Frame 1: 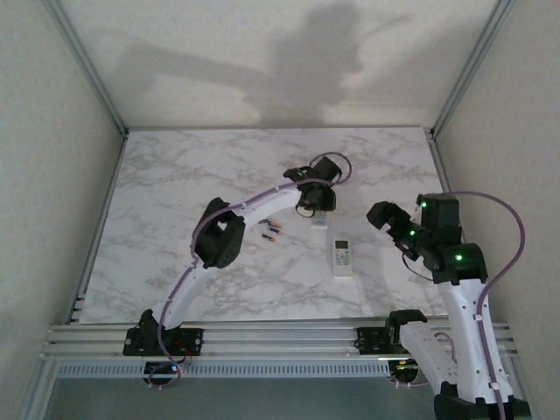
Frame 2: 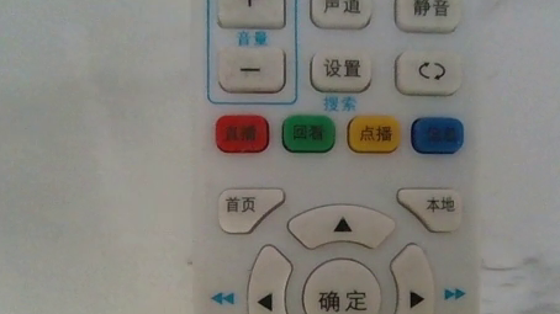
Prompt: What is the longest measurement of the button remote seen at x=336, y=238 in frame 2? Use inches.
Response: 0.7 inches

